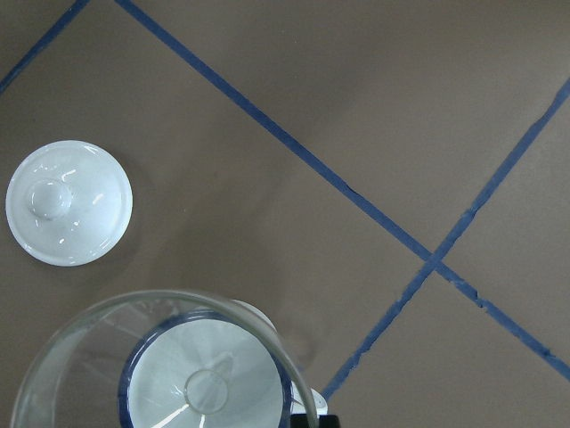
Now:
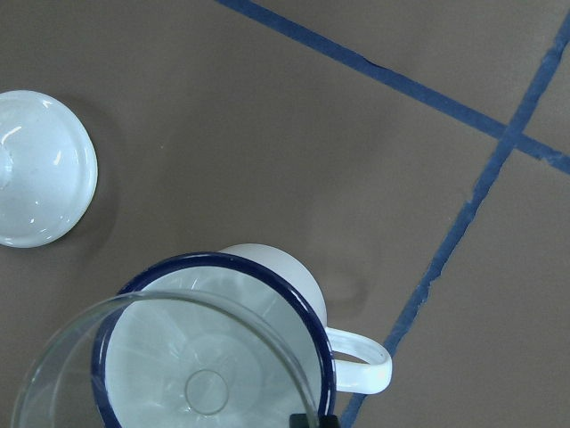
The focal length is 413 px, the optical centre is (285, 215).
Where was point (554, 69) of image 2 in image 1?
[468, 223]
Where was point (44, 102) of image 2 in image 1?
[103, 156]
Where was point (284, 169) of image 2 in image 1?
[274, 249]
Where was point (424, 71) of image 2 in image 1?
[384, 204]
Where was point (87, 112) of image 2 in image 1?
[133, 171]
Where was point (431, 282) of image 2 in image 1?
[362, 353]
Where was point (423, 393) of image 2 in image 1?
out of view
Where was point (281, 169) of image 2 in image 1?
[272, 248]
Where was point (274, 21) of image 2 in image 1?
[289, 143]
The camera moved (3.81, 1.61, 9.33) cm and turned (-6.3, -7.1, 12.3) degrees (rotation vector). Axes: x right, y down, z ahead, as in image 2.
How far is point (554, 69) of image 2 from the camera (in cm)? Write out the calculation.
Match in image 1: (468, 223)
Lens distortion: small
With the camera's turn undone = (468, 223) rotated by (6.3, 7.1, -12.3) degrees = (527, 129)
Shift in y = 129 − 69 = 60 px
Pixels from centre = 129 − 215 = -86 px
Depth = (focal length × move down − pixels from centre × move ahead) ÷ shift = (413 × 1.61 − (-86) × 9.33) ÷ 60 = (664.93 − (-802.38)) ÷ 60 = 1467.31 ÷ 60 = 24.5 cm
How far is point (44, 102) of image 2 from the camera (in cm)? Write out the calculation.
Match in image 1: (103, 156)
Lens distortion: small
With the camera's turn undone = (103, 156) rotated by (6.3, 7.1, -12.3) degrees = (146, 147)
Shift in x = 146 − 44 = 102 px
Pixels from centre = 146 − 285 = -139 px
Depth = (focal length × move right − pixels from centre × move ahead) ÷ shift = (413 × 3.81 − (-139) × 9.33) ÷ 102 = (1573.53 − (-1296.87)) ÷ 102 = 2870.4 ÷ 102 = 28.1 cm
